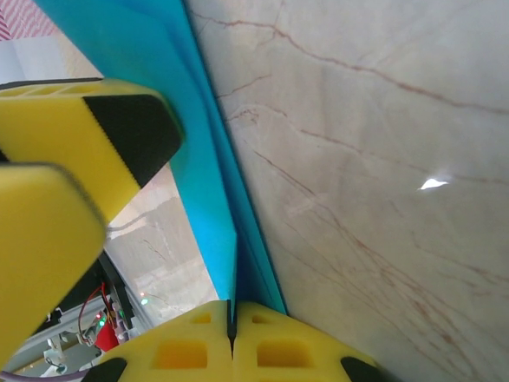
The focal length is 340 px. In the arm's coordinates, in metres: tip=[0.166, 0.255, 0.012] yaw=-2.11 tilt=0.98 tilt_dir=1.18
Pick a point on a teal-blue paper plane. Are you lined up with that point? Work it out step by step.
Teal-blue paper plane: pixel (205, 156)
Going straight down, the gripper lands at: (256, 306)
Offset right in the image ~ -0.017 m
Offset up in the image ~ 0.042 m
Image right, in the arm's axes = (cos(yaw), sin(yaw)) = (cos(-2.11), sin(-2.11)) = (-0.513, -0.858)
Image up, in the arm's axes = (-sin(yaw), cos(yaw)) = (0.858, -0.513)
Move = offset right * image right + offset up * image up = -0.017 * (-0.513, -0.858) + 0.042 * (0.858, -0.513) = (0.045, -0.007) m
Target = tip + move = (0.166, 0.255) + (0.045, -0.007) = (0.211, 0.248) m
Length of the move = sqrt(0.045**2 + (-0.007)**2) = 0.046 m
Lined up (within 0.02 m)? 0.046 >= 0.02, so no
